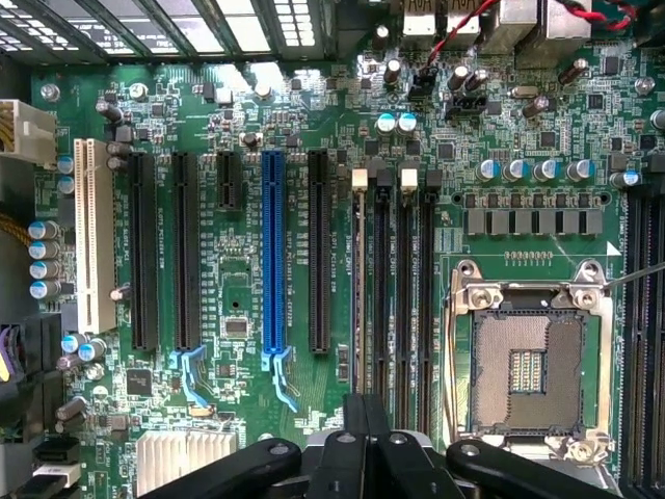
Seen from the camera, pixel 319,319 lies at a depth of 18.6 centimetres.
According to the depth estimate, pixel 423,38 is 17.3 centimetres from the camera.
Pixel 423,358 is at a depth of 18.9 centimetres.
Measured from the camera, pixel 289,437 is 19.5 centimetres away.
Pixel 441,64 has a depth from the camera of 18.5 centimetres.
